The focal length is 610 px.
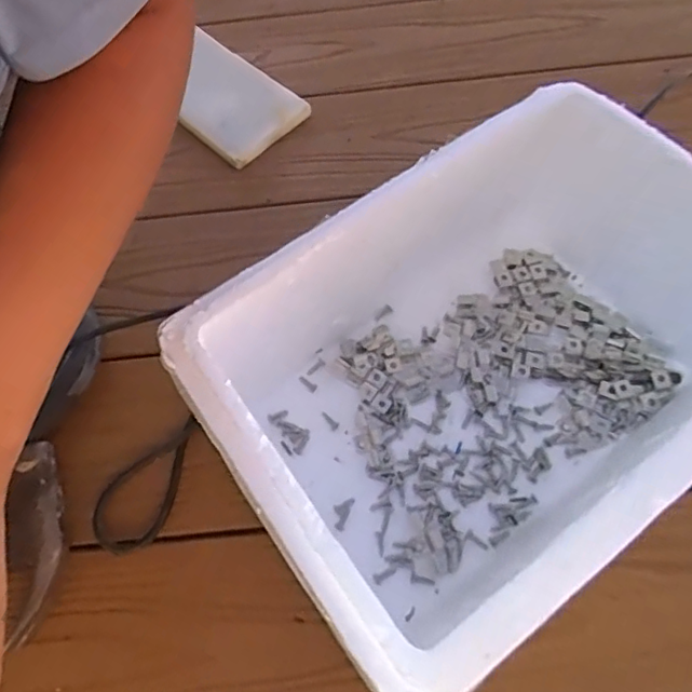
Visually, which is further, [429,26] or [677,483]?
[429,26]

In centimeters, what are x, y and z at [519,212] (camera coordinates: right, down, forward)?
(13.7, -11.2, 50.1)

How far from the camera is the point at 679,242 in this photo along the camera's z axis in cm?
43.7

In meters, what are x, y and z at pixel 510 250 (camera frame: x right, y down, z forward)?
(0.134, -0.085, 0.526)

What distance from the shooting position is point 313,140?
1.960ft

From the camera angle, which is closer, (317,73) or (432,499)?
(432,499)

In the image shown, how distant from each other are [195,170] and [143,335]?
18.6cm

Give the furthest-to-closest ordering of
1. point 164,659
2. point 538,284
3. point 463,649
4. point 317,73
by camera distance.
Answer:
point 317,73 → point 538,284 → point 164,659 → point 463,649

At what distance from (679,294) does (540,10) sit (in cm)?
42.2

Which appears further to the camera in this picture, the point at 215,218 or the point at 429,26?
the point at 429,26

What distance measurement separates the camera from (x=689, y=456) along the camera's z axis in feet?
1.054

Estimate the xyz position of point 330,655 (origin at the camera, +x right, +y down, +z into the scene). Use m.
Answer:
(-0.014, 0.191, 0.424)

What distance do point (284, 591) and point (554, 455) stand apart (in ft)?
0.688

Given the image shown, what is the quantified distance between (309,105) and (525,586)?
483mm

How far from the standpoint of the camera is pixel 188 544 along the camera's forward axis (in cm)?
44.8

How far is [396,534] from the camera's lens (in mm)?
441

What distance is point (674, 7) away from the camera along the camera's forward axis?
70.1cm

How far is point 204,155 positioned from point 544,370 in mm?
368

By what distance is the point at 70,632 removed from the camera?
42.0 centimetres

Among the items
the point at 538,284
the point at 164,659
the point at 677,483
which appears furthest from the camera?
the point at 538,284

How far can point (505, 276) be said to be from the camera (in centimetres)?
51.5

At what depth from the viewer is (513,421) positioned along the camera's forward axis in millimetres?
475

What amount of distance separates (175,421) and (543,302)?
30.5 cm
